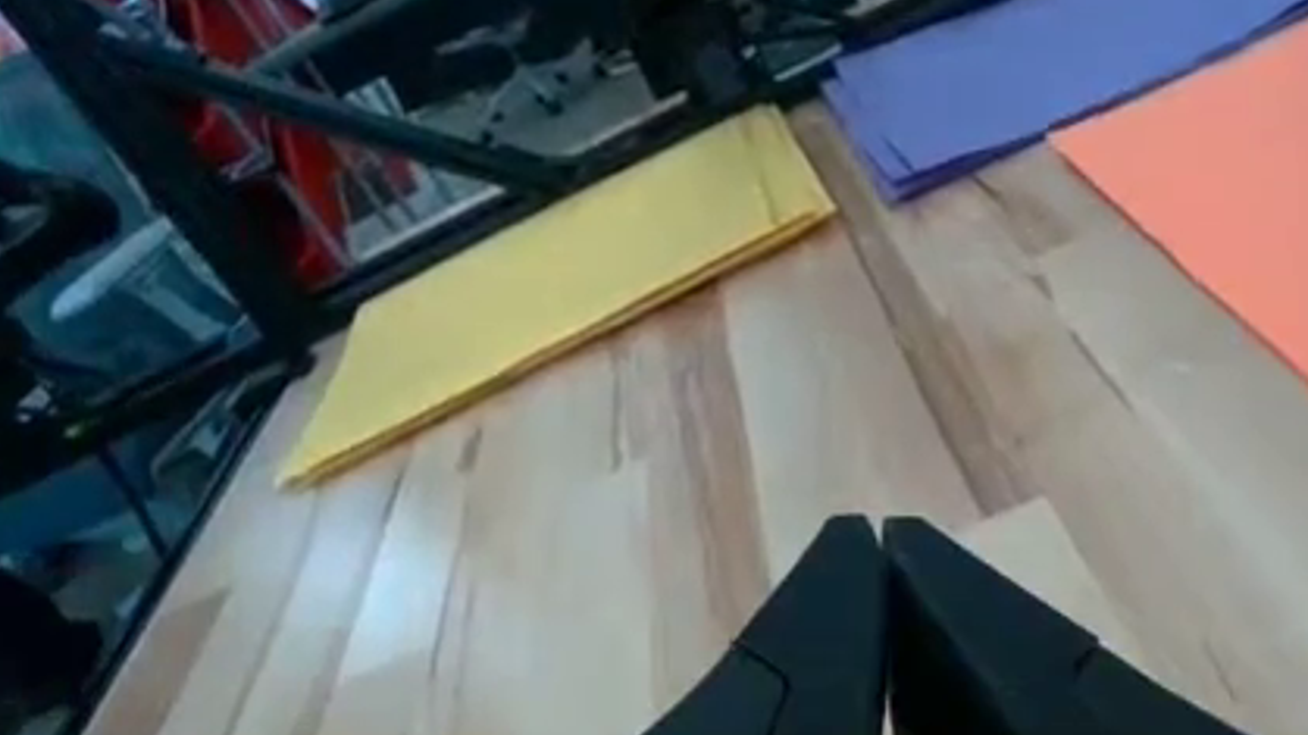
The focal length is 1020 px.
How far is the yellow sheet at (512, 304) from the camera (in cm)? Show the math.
Actual span ≈ 32.5 cm
Edges: (319, 403), (801, 157)
Apparent span = √((801 - 319)² + (403 - 157)²) = 541 px
Depth = focal length × actual span / apparent span = 1020 × 32.5 / 541 = 61.3 cm
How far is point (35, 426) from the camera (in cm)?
76.0
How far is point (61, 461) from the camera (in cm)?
76.7
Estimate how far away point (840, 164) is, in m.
0.59
